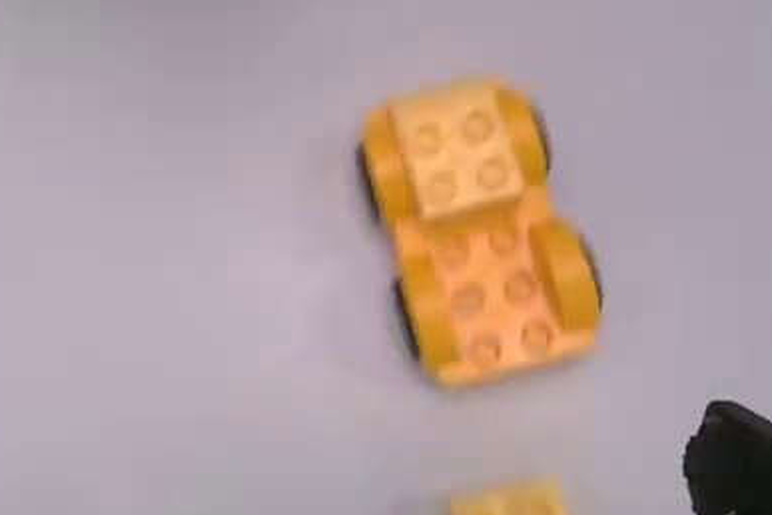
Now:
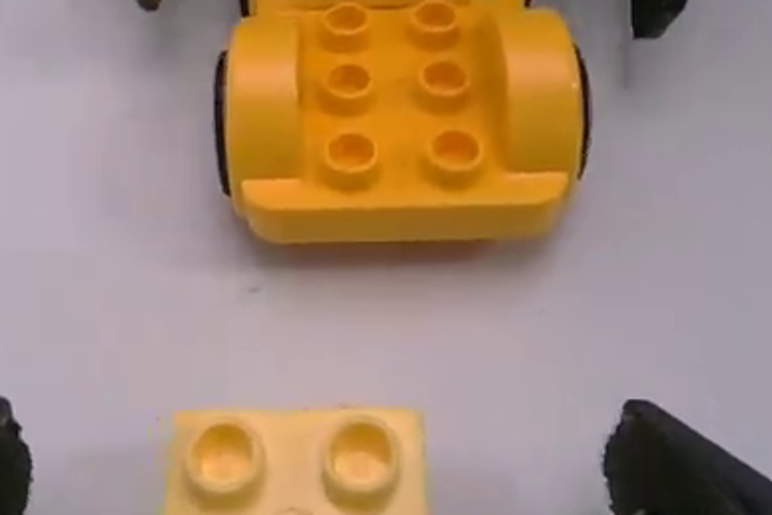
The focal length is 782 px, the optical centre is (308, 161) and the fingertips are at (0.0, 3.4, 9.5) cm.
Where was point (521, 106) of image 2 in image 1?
[565, 296]
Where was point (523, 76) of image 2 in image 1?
[563, 279]
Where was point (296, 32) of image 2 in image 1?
[432, 263]
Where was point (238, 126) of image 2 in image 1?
[426, 337]
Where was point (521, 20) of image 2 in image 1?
[556, 242]
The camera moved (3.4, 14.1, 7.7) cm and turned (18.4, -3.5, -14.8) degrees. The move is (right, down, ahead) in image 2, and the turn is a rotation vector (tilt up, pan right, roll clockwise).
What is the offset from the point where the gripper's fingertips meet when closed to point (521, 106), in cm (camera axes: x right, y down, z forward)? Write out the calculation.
In image 1: (565, 296)
Lens distortion: small
Without the rotation = (565, 296) rotated by (-18.4, 3.5, 14.8) degrees = (572, 667)
Shift in y = 667 - 106 = 561 px
Pixels from centre = 667 - 161 = 506 px
Depth = (focal length · move down - pixels from centre · move ahead) / shift = (782 · 14.1 - 506 · 7.7) / 561 = (11026.2 - 3896.2) / 561 = 7130 / 561 = 12.7 cm
Right of the camera = (x - centre x) · depth / focal length = (521 - 308) · 12.7 / 782 = 3.5 cm
Down from the camera = (y - centre y) · depth / focal length = (106 - 161) · 12.7 / 782 = -0.9 cm
Offset = (right, down, depth) - fingertips = (3.5, -0.9, 12.7) - (0.0, 3.4, 9.5) = (3.5, -4.3, 3.2) cm
Between the fingers? no
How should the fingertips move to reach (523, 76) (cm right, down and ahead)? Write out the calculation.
In image 1: (563, 279)
Lens distortion: small
Without the rotation = (563, 279) rotated by (-18.4, 3.5, 14.8) degrees = (573, 644)
Shift in y = 644 - 76 = 568 px
Pixels from centre = 644 - 161 = 483 px
Depth = (focal length · move down - pixels from centre · move ahead) / shift = (782 · 14.1 - 483 · 7.7) / 568 = (11026.2 - 3719.1) / 568 = 7307.1 / 568 = 12.9 cm
Right of the camera = (x - centre x) · depth / focal length = (523 - 308) · 12.9 / 782 = 3.5 cm
Down from the camera = (y - centre y) · depth / focal length = (76 - 161) · 12.9 / 782 = -1.4 cm
Offset = (right, down, depth) - fingertips = (3.5, -1.4, 12.9) - (0.0, 3.4, 9.5) = (3.5, -4.8, 3.4) cm
Between the fingers? no
